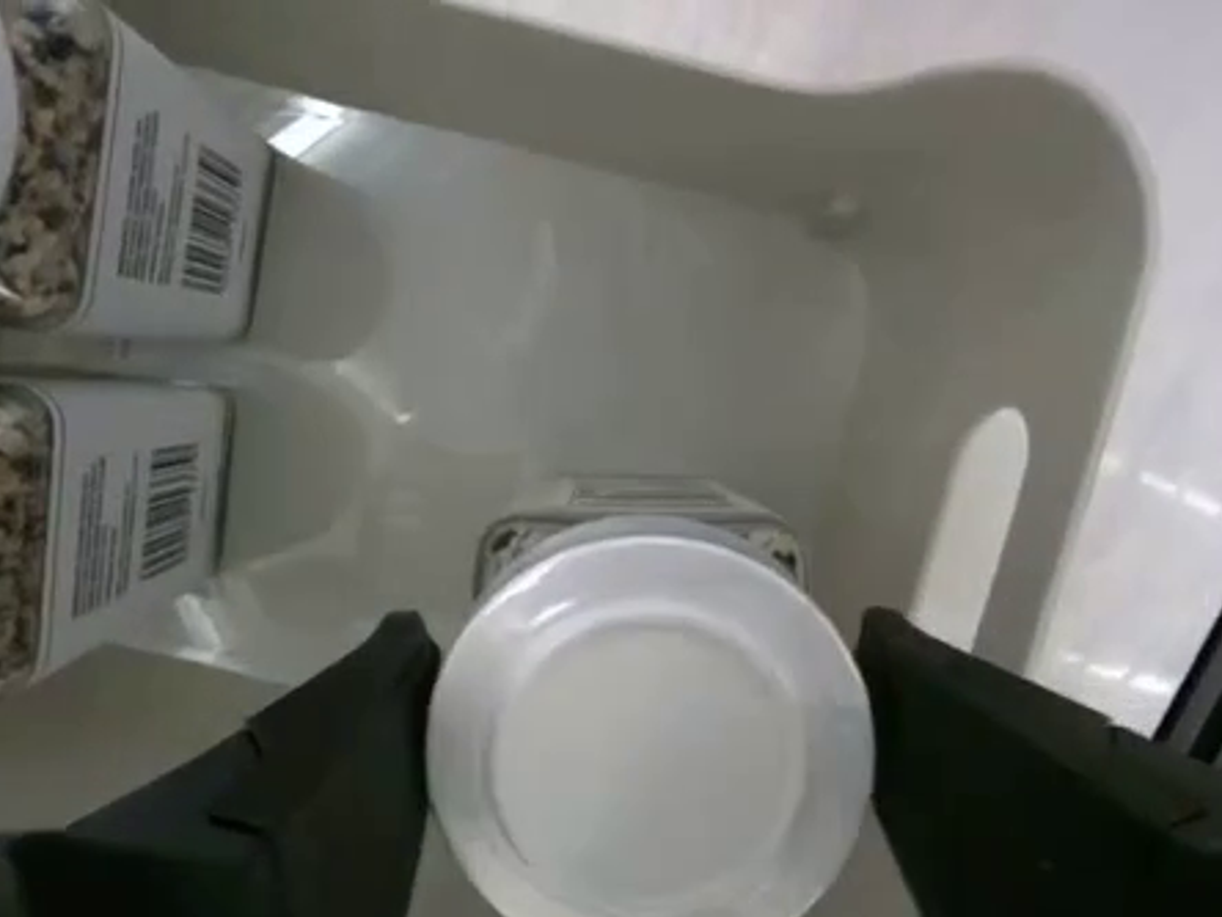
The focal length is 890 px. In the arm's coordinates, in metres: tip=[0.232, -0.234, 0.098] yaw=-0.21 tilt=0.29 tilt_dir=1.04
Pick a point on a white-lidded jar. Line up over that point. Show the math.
White-lidded jar: at (650, 739)
Where the gripper would land: (640, 659)
Error right in the image ≈ -0.003 m
Error up in the image ≈ -0.002 m
Image right, in the arm's axes = (cos(yaw), sin(yaw)) = (cos(-0.21), sin(-0.21)) = (0.978, -0.208)
Image up, in the arm's axes = (-sin(yaw), cos(yaw)) = (0.208, 0.978)
Move = error right × image right + error up × image up = -0.003 × (0.978, -0.208) + (-0.002) × (0.208, 0.978) = (-0.003, -0.001) m
New position = tip + move = (0.232, -0.234) + (-0.003, -0.001) = (0.229, -0.235) m
Distance to move = √((-0.003)² + (-0.001)²) = 0.003 m
Lined up before moving (within 0.02 m)? 0.003 < 0.02, so yes
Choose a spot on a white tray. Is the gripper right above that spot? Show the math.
White tray: at (992, 304)
Where the gripper would land: (640, 659)
Error right in the image ≈ 0.064 m
Error up in the image ≈ 0.048 m
Image right, in the arm's axes = (cos(yaw), sin(yaw)) = (cos(-0.21), sin(-0.21)) = (0.978, -0.208)
Image up, in the arm's axes = (-sin(yaw), cos(yaw)) = (0.208, 0.978)
Move = error right × image right + error up × image up = 0.064 × (0.978, -0.208) + 0.048 × (0.208, 0.978) = (0.073, 0.034) m
New position = tip + move = (0.232, -0.234) + (0.073, 0.034) = (0.305, -0.200) m
Distance to move = √(0.073² + 0.034²) = 0.081 m
Lined up (within 0.02 m)? 0.081 ≥ 0.02, so no
